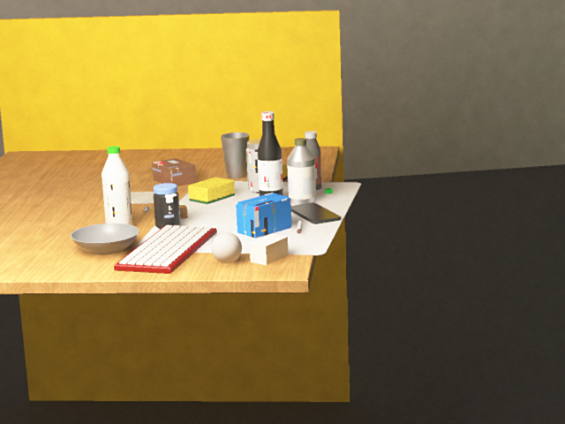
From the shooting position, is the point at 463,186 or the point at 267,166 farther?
the point at 463,186

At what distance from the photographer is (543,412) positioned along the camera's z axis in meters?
3.903

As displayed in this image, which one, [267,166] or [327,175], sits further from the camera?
[327,175]

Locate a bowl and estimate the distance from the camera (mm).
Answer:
(105, 238), 2938 mm

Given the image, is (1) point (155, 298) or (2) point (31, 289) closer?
(2) point (31, 289)

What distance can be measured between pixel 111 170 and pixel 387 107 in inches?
150.36

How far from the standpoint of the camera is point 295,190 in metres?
3.186

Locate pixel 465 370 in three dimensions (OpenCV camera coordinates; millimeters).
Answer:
(605, 524, 4239)

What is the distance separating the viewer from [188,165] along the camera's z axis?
11.270ft

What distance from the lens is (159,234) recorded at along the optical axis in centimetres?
293.3

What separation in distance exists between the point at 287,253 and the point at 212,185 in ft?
1.708

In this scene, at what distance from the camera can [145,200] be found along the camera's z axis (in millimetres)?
3288

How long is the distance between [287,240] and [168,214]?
1.174 feet

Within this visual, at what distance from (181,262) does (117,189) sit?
32.8 cm

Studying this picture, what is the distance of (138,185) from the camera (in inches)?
136.00

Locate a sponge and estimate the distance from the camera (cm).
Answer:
(211, 190), 323.2 cm

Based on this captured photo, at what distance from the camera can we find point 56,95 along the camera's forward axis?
385.3 cm

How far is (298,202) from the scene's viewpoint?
3191 millimetres

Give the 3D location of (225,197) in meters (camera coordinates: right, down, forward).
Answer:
(-0.145, -0.037, 3.277)
